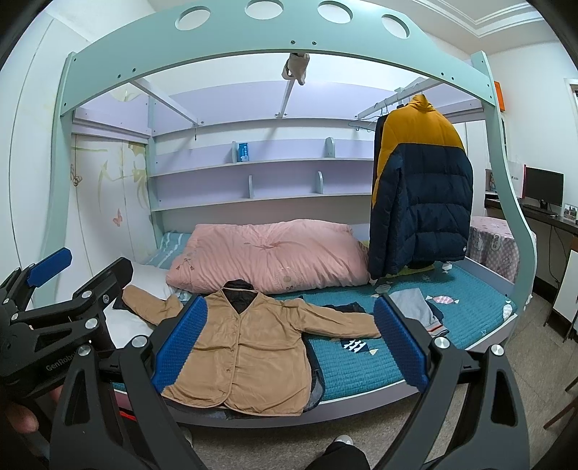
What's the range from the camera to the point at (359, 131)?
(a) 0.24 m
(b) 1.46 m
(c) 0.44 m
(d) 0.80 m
b
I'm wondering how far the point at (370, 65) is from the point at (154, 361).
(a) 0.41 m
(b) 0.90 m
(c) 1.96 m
c
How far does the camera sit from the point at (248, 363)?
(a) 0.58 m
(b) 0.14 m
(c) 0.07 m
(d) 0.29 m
a
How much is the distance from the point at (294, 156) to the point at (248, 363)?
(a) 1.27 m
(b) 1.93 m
a
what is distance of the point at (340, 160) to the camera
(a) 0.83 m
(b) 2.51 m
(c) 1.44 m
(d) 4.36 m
c
